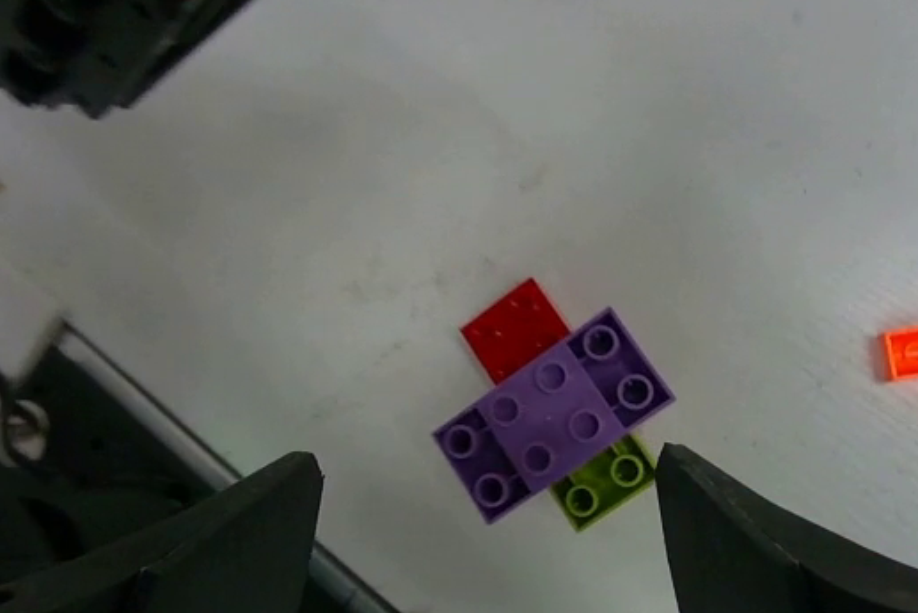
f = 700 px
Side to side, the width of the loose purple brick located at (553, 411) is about 0.031 m.
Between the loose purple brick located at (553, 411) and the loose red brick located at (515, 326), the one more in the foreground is the loose purple brick.
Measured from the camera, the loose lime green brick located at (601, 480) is 0.207 m away.
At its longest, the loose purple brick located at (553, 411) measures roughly 0.062 m.
